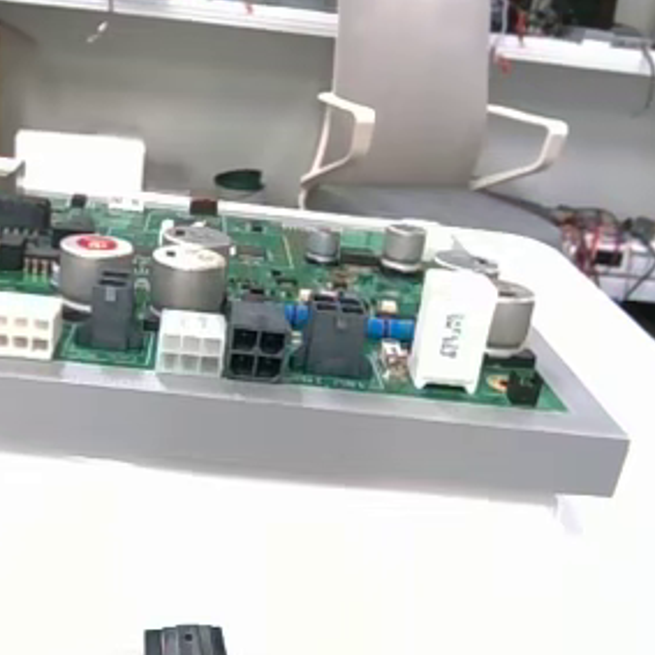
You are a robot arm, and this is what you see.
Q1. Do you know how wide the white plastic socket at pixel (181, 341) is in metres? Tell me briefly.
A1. roughly 0.014 metres

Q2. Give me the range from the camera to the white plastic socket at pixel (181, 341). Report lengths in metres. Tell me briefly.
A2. Maybe 0.193 metres.

